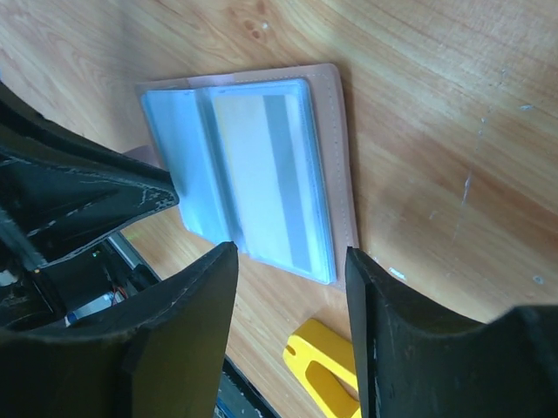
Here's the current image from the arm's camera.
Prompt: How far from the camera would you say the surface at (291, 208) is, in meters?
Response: 0.17 m

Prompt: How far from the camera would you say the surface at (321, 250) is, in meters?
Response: 0.17 m

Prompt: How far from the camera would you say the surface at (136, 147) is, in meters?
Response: 0.29 m

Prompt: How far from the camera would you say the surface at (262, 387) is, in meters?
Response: 0.31 m

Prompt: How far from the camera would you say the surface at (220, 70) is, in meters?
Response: 0.19 m

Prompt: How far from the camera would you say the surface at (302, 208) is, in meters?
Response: 0.17 m

